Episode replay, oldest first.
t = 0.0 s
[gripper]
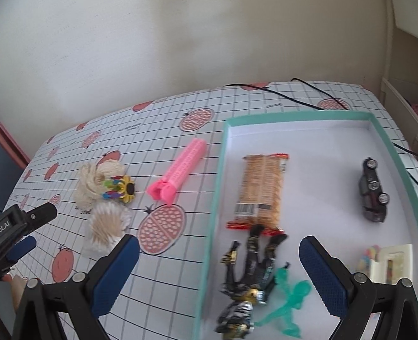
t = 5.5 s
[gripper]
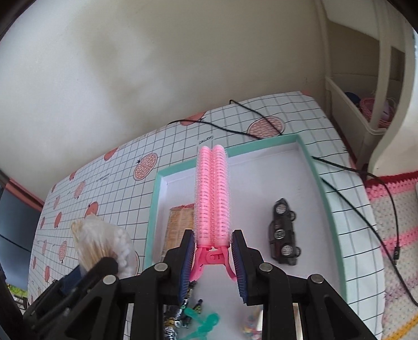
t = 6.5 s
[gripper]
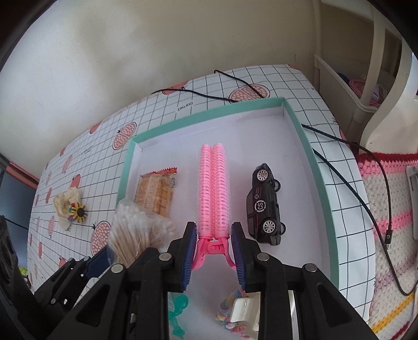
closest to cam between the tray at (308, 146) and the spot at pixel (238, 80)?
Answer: tray at (308, 146)
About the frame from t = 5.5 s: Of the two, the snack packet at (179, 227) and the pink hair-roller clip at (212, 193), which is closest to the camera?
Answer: pink hair-roller clip
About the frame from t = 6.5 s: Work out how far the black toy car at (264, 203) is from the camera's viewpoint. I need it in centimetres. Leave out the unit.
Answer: 12.4
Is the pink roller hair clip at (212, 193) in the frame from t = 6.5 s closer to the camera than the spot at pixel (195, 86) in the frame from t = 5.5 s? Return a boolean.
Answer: True
